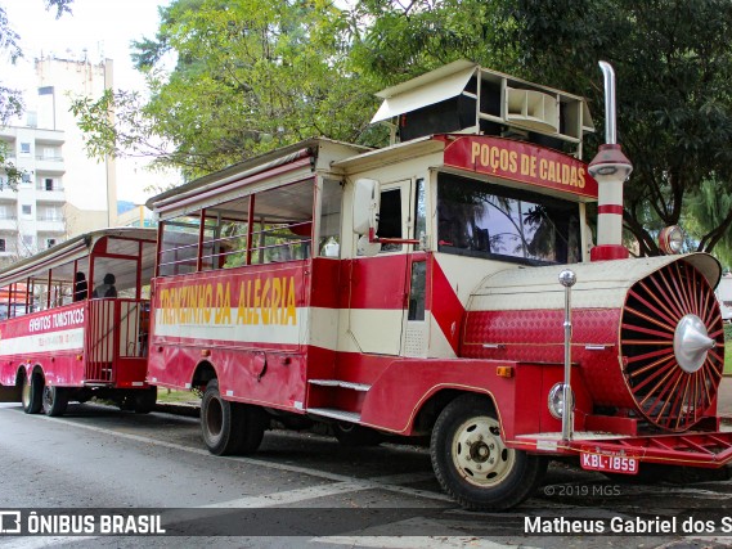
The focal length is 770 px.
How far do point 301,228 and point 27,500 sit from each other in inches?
143

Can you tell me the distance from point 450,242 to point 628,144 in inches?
152

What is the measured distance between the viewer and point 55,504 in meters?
6.66

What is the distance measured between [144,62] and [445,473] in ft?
79.9

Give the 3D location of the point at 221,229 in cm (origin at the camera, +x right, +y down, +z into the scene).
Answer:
(-189, -59, 1008)

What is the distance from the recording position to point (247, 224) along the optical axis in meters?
9.24

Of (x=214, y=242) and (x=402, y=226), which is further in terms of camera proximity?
(x=214, y=242)

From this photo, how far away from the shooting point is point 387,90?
26.3ft

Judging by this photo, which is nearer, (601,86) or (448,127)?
(448,127)

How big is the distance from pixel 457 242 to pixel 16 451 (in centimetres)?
664

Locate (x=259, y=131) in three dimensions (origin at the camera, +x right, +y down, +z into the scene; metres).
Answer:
(-1.93, -2.59, 13.92)

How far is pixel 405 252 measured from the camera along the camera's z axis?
6904 mm

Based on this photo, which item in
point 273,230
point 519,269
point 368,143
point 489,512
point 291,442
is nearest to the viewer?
point 489,512

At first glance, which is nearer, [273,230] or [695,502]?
[695,502]

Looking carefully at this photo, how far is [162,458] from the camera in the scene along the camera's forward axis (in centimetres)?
912

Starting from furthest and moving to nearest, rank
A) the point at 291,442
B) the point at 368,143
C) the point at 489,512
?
the point at 368,143 > the point at 291,442 > the point at 489,512

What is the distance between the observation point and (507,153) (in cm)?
699

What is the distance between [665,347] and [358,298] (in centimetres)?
296

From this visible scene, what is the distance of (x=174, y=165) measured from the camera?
52.9 feet

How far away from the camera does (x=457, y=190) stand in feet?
22.5

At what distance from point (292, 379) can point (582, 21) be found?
5.02 metres

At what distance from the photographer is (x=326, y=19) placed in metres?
12.6

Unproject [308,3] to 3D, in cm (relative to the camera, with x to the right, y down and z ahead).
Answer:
(-109, -511, 1446)
